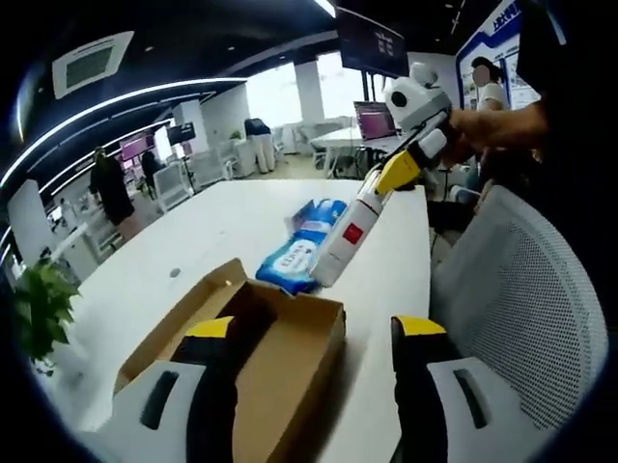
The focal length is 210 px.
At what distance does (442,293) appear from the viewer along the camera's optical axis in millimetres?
300

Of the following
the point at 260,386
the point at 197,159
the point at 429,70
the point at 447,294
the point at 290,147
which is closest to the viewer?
the point at 429,70

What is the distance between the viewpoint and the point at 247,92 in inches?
186.19

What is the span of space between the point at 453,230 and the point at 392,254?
77.8 centimetres

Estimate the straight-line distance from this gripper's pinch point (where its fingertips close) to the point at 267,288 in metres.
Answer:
0.172

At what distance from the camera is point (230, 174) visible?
3.048 m

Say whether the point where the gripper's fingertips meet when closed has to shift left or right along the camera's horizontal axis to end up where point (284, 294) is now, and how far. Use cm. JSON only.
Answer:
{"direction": "left", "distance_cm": 4.2}

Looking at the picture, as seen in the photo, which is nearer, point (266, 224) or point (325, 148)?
point (266, 224)

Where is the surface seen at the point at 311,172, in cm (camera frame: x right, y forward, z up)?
(-9.5, 361.0, 104.5)

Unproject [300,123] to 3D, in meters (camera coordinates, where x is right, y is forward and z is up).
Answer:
(-0.400, 4.669, 2.674)

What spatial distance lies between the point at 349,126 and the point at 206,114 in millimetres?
4966

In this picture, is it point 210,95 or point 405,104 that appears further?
point 210,95

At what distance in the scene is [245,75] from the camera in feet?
14.410

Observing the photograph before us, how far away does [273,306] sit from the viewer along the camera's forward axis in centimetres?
30.1

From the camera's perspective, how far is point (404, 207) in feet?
1.968

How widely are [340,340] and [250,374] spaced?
0.146m

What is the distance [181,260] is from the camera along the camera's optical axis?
51.1 cm

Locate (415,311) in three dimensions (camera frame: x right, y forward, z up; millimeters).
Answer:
(169, 300, -139)

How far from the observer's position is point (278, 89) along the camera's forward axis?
177.88 inches

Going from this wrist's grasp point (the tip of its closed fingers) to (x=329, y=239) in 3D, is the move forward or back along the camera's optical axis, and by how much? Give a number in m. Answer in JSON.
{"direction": "forward", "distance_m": 0.053}

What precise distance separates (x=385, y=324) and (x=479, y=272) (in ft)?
0.555

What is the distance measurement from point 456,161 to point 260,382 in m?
0.413

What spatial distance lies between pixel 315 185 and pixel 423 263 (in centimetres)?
58.5

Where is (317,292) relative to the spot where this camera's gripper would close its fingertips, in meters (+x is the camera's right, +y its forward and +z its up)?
(0.004, 0.248, -0.068)

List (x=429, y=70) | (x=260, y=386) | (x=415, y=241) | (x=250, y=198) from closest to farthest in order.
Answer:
(x=429, y=70)
(x=260, y=386)
(x=415, y=241)
(x=250, y=198)

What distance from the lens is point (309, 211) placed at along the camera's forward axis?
0.551 m

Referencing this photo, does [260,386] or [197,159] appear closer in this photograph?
[260,386]
